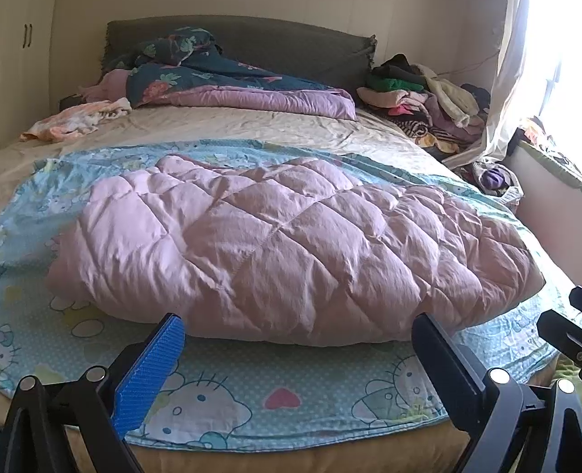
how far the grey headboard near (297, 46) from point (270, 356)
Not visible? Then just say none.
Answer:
Just about 215.9 cm.
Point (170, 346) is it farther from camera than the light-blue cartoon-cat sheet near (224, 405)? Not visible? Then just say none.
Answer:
No
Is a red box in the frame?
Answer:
No
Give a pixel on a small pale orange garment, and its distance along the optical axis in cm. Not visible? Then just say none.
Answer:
(74, 121), 76.6 cm
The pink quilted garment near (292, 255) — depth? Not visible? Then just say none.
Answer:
The camera is 22.0 cm from the pink quilted garment near (292, 255).
